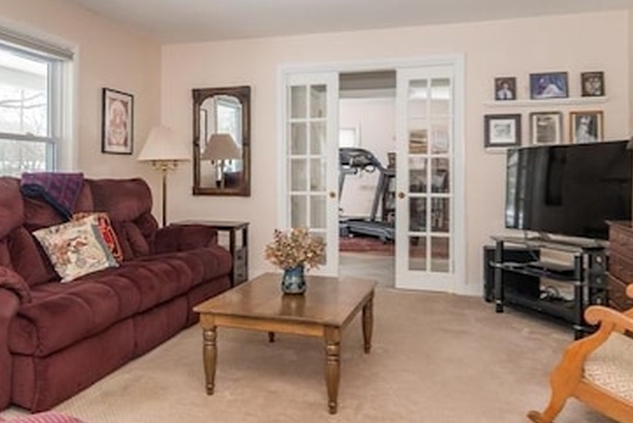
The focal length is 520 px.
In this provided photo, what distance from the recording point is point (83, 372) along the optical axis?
8.11 ft

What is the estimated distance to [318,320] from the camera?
2.41 meters

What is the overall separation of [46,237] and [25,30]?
1.47 metres

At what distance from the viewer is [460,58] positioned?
457 centimetres

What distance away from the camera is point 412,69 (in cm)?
471

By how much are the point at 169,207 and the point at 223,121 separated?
1056mm

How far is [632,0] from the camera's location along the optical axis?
407 cm

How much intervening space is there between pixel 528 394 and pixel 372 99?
686 cm

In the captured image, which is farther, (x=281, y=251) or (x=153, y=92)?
(x=153, y=92)

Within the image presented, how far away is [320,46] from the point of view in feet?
15.9

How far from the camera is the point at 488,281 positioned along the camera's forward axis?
14.5 ft

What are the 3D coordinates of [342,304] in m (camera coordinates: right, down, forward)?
(0.12, 0.47, 2.71)

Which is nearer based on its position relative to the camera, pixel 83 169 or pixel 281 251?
pixel 281 251

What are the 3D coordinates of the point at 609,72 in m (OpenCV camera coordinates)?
(2.31, -1.11, 4.33)

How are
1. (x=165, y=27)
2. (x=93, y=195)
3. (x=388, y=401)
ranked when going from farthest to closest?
(x=165, y=27)
(x=93, y=195)
(x=388, y=401)

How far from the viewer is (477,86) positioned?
4.56 metres

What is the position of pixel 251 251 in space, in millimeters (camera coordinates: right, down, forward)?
(-654, 389, 5142)

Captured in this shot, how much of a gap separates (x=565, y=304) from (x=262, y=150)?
2836mm

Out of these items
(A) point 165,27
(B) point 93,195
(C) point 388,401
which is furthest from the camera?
(A) point 165,27

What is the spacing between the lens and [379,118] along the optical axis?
926 cm

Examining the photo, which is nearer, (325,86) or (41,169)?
(41,169)

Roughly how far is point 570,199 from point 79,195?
11.0ft

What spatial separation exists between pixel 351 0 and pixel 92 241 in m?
2.53
